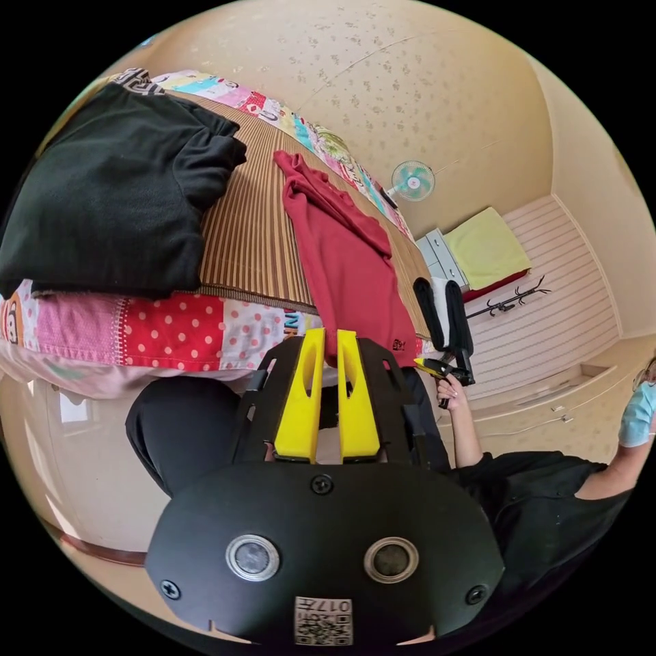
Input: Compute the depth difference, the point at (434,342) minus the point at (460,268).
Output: -42.7 inches.
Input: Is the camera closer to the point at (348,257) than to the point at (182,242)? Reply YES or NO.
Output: NO.
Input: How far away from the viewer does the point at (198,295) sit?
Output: 7.1 inches.
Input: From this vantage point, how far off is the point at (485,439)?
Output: 38.7 inches.
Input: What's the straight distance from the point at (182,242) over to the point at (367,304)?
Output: 15.5 inches.
